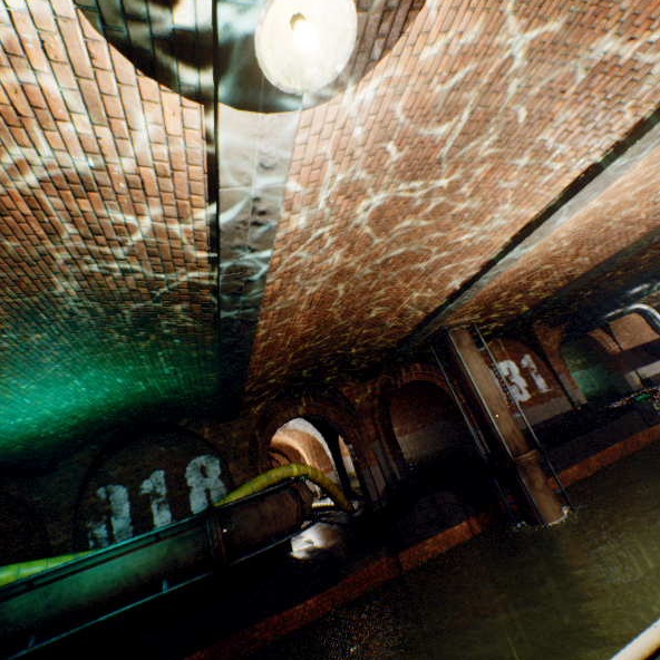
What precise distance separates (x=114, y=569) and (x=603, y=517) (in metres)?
14.4

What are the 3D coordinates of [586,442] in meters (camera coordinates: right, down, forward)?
(9.31, 4.06, 13.30)

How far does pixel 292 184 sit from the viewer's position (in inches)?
131

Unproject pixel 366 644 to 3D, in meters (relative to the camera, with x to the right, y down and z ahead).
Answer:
(0.90, 7.95, 9.14)

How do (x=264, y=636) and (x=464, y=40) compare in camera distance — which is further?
(x=264, y=636)

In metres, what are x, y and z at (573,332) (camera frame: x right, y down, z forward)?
(12.26, 0.13, 18.37)

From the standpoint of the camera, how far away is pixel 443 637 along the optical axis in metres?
9.51

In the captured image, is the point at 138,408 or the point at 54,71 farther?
the point at 138,408

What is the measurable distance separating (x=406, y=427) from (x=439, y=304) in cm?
1394

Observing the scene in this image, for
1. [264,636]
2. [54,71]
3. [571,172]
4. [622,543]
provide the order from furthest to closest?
[622,543] → [264,636] → [571,172] → [54,71]

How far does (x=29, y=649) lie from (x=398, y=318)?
30.2 ft

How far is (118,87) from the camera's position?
2.19 meters

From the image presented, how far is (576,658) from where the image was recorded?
9.75 meters

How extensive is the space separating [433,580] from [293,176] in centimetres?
1118

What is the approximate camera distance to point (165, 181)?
113 inches

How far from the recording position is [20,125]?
2296 mm

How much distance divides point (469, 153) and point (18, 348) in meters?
6.31

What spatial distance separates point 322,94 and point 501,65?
189 centimetres

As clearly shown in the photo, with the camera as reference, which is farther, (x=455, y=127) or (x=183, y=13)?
(x=455, y=127)

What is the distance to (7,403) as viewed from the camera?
5.77 metres

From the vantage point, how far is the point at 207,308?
15.8 feet

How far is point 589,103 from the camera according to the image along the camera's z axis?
4.00 metres

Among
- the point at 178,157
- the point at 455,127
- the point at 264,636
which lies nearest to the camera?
the point at 178,157
